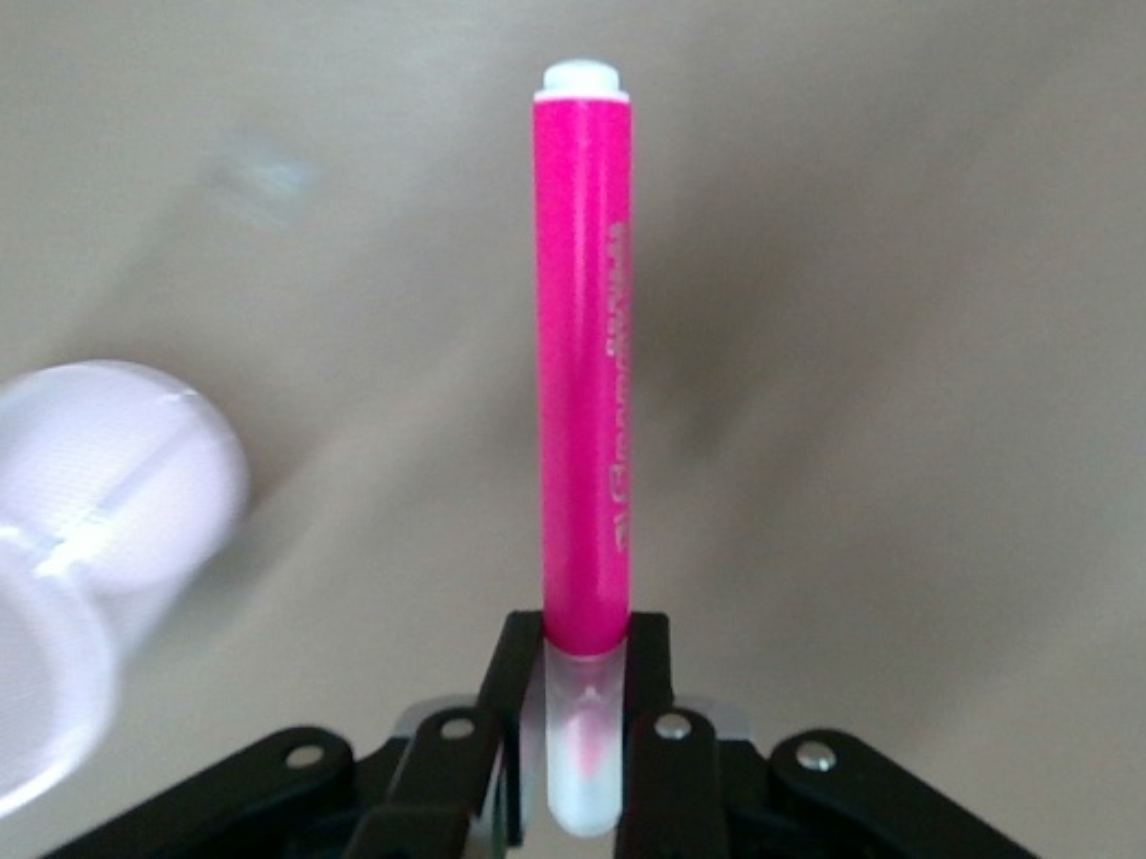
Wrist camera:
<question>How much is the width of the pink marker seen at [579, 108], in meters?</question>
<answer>0.014 meters, roughly.</answer>
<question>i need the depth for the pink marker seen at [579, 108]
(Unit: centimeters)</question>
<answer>Roughly 12.1 centimeters from the viewpoint.</answer>
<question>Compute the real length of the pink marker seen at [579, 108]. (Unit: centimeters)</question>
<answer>Maybe 9.5 centimeters.</answer>
